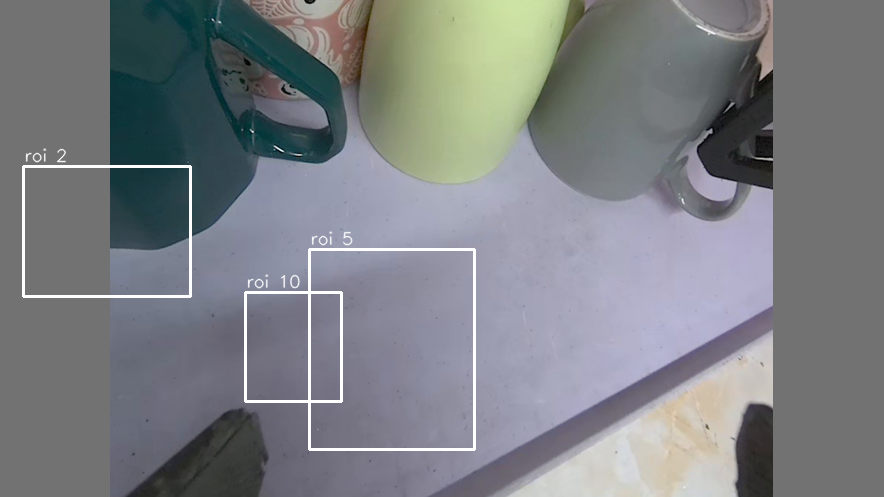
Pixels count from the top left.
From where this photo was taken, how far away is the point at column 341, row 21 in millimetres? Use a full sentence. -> The point at column 341, row 21 sits 196mm from the camera.
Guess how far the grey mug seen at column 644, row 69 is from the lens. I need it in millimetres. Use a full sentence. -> Relative to the camera, the grey mug seen at column 644, row 69 sits at a depth of 182mm.
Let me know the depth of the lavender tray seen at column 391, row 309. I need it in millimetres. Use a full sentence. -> The lavender tray seen at column 391, row 309 appears at a camera distance of 212mm.
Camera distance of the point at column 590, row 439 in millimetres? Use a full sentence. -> The point at column 590, row 439 has a depth from the camera of 204mm.
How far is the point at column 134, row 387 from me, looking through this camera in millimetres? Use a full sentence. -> From the viewpoint of this photo, the point at column 134, row 387 is 187mm away.
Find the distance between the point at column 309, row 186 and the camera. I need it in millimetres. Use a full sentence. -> The point at column 309, row 186 appears at a camera distance of 222mm.
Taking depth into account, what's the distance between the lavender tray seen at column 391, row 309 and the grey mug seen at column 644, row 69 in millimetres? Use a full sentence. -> Taking depth into account, the lavender tray seen at column 391, row 309 and the grey mug seen at column 644, row 69 are 136mm apart.
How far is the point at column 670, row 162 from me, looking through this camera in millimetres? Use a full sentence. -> The distance between the camera and the point at column 670, row 162 comes out to 224mm.
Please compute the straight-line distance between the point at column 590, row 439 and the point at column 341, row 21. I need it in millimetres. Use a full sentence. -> Taking depth into account, the point at column 590, row 439 and the point at column 341, row 21 are 184mm apart.
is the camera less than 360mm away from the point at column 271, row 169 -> Yep
